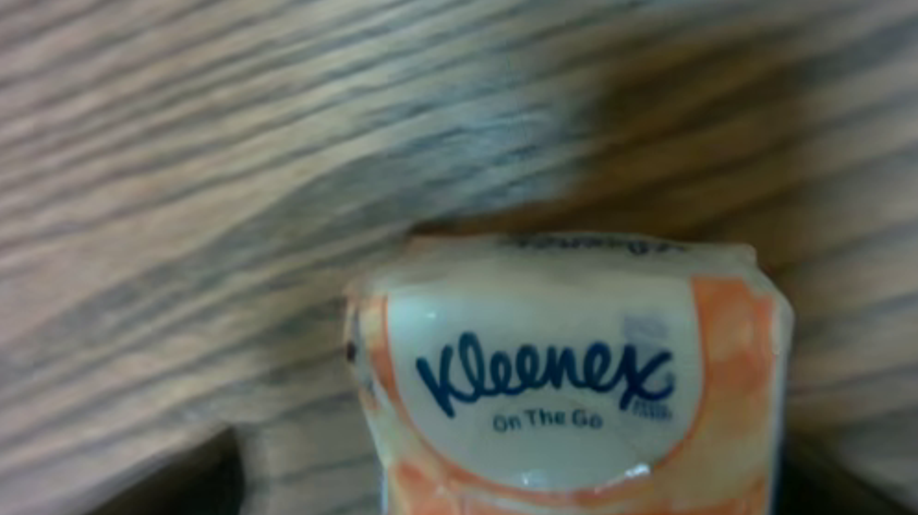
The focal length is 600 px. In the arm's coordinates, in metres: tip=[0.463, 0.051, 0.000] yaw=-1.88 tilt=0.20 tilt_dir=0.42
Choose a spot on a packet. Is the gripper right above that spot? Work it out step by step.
Packet: at (566, 357)
Where the gripper would land: (499, 457)
Error right in the picture ≈ 0.009 m
Error up in the picture ≈ 0.026 m
Picture right, in the arm's axes = (cos(yaw), sin(yaw)) = (cos(-1.88), sin(-1.88)) = (-0.304, -0.953)
Picture up, in the arm's axes = (-sin(yaw), cos(yaw)) = (0.953, -0.304)
Move = error right × picture right + error up × picture up = 0.009 × (-0.304, -0.953) + 0.026 × (0.953, -0.304) = (0.022, -0.016) m
Target = tip + move = (0.463, 0.051) + (0.022, -0.016) = (0.485, 0.035) m
Length of the move = √(0.022² + (-0.016)²) = 0.027 m
Lined up (within 0.02 m)? 0.027 ≥ 0.02, so no
